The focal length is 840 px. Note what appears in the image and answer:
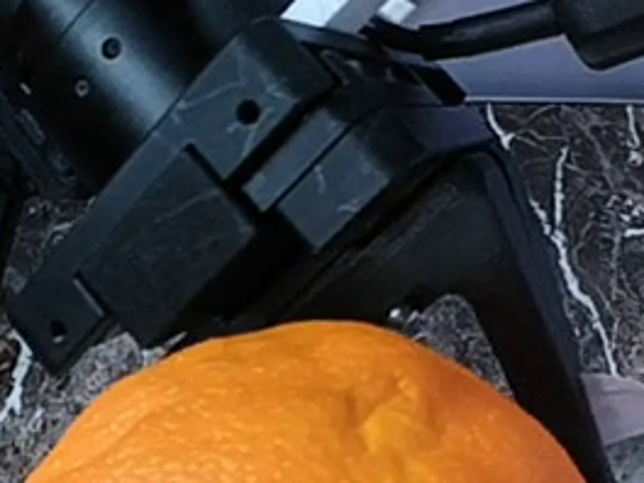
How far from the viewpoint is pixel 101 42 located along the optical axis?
0.448ft

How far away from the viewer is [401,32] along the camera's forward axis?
0.138 metres

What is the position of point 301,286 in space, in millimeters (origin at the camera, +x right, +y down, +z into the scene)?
(-3, 7, 135)

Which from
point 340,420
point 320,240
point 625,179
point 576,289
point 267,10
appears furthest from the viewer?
point 625,179

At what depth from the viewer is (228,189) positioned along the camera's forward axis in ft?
0.358

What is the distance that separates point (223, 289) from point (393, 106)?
0.117ft

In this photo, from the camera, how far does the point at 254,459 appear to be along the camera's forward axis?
0.074 meters

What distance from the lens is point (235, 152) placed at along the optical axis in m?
0.106

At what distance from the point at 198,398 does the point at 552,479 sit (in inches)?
1.50

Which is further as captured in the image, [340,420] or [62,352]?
[62,352]

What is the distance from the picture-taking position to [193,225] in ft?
0.362

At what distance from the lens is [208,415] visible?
0.259ft

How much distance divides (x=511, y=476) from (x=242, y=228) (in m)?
0.048

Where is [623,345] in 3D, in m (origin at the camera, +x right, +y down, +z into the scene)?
(0.192, 0.065, 0.508)

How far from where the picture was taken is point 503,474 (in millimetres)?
79

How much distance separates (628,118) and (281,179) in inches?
23.35

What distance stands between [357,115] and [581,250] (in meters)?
0.483

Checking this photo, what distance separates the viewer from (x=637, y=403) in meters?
0.142

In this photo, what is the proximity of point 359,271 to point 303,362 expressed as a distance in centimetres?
4.6

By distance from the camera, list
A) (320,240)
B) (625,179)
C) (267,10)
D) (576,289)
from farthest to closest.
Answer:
(625,179)
(576,289)
(267,10)
(320,240)

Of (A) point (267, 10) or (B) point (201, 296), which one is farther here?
(A) point (267, 10)

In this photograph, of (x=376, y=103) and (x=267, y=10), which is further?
(x=267, y=10)

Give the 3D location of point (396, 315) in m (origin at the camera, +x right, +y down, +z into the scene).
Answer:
(0.012, 0.012, 0.135)
